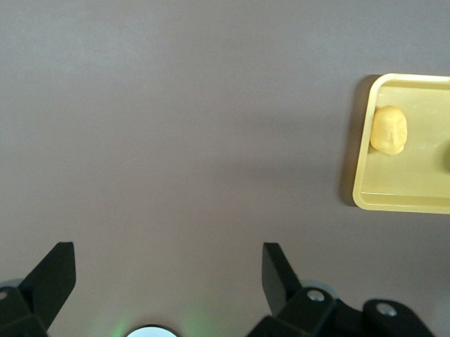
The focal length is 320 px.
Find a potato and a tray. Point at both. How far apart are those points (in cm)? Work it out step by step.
Potato: at (388, 136), depth ≈ 58.5 cm
Tray: at (409, 181), depth ≈ 62.9 cm
Offset in the image plane ≈ 11.3 cm
Depth offset = 62.9 - 58.5 = 4.4 cm
Straight-line distance = sqrt(offset in the image plane^2 + depth offset^2) = sqrt(11.3^2 + 4.4^2) = 12.1 cm
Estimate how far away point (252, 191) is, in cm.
63.9
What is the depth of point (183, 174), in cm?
63.6
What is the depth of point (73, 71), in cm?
60.3
